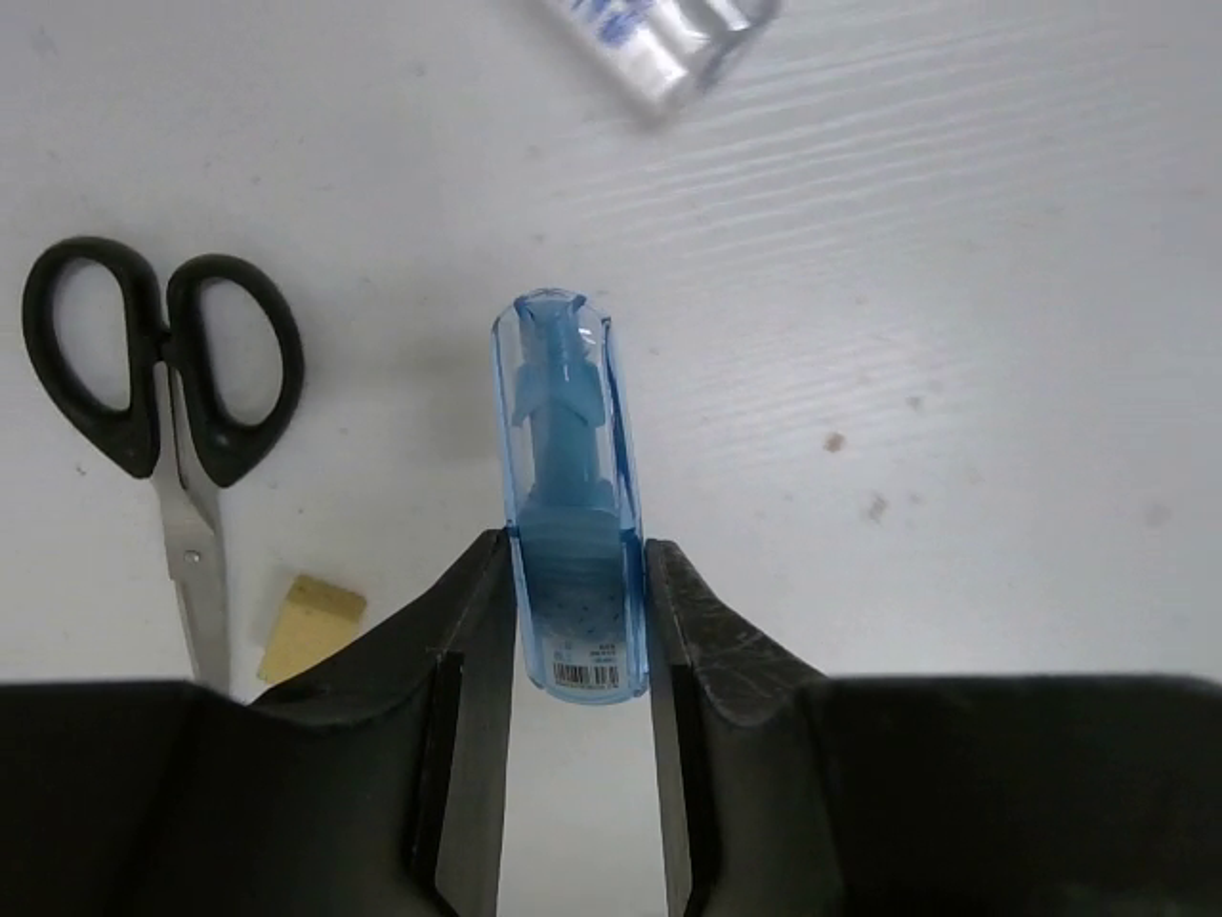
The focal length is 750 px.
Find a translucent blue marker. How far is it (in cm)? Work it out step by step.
Location: (568, 480)
Opposite edges: (504, 504), (635, 490)
Span in the image = sqrt((635 - 504)**2 + (504 - 490)**2) = 132 px
Real span ~ 2.5 cm
Depth = focal length * real span / span in the image = 750 * 2.5 / 132 = 14.2 cm
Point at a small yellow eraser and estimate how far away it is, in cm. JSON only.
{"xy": [310, 623], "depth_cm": 21.5}
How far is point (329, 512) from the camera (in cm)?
21.1
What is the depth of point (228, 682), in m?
0.236
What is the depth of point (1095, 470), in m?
0.218
